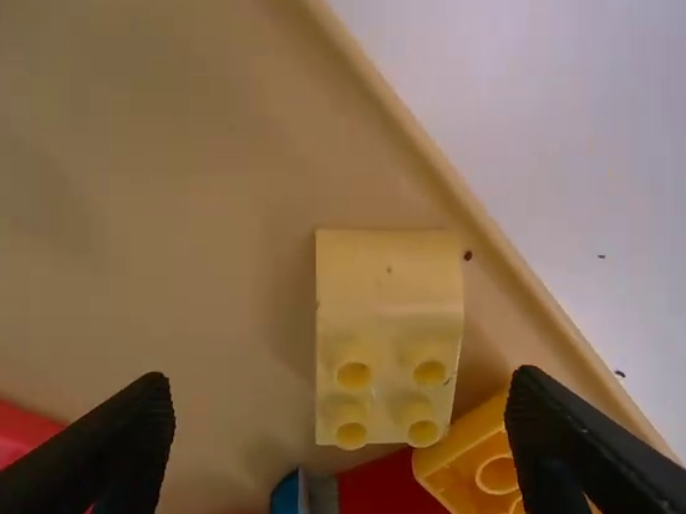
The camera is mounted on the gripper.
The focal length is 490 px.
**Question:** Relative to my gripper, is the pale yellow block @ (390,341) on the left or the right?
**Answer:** right

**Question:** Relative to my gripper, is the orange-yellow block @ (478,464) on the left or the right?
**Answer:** right

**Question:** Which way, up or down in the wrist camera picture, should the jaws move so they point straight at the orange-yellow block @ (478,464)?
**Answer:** down

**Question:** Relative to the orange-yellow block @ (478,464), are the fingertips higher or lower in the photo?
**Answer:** higher

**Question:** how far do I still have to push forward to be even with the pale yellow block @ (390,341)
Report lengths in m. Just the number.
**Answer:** 0.014

